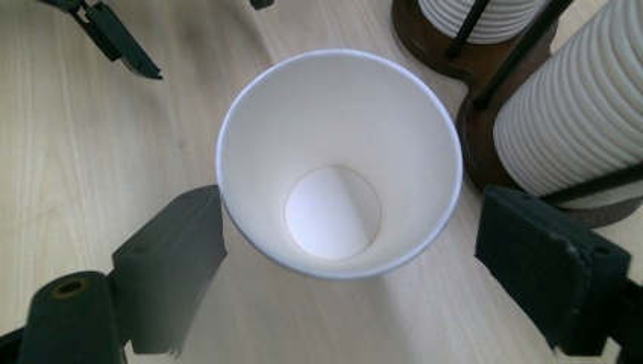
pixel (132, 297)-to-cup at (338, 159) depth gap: 0.103 m
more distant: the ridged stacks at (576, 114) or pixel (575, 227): the ridged stacks at (576, 114)
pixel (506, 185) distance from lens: 0.179 m
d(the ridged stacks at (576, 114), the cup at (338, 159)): 0.100 m
